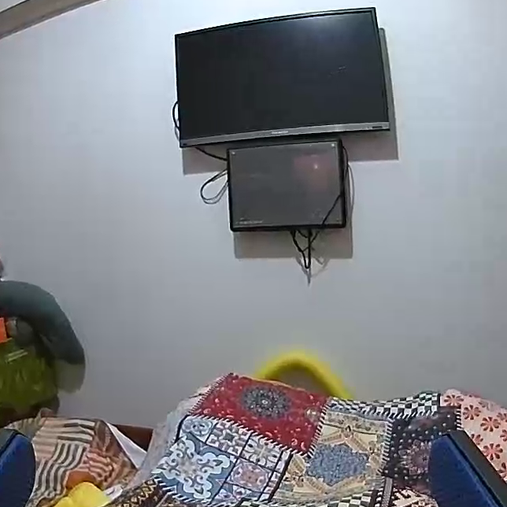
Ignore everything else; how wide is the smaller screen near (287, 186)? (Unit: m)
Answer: 0.38
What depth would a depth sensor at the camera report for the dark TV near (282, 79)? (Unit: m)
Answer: 1.51
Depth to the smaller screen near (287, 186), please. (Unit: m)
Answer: 1.56
